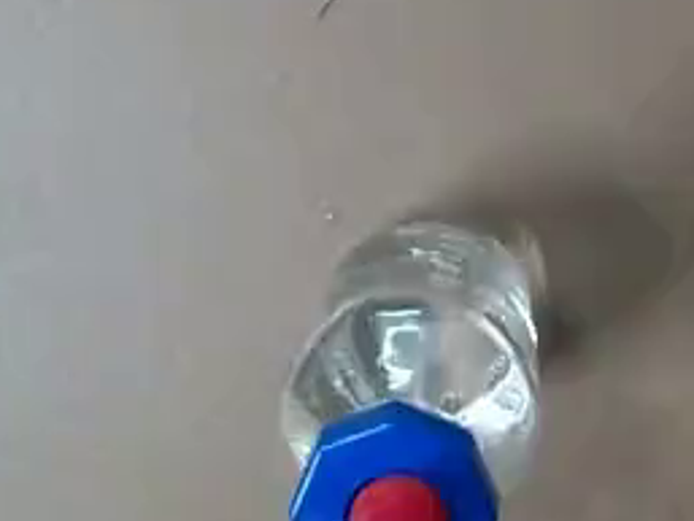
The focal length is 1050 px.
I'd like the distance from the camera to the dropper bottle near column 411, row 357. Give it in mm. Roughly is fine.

approximately 213 mm

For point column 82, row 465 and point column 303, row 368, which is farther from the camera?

point column 82, row 465

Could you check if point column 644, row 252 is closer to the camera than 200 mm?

nope

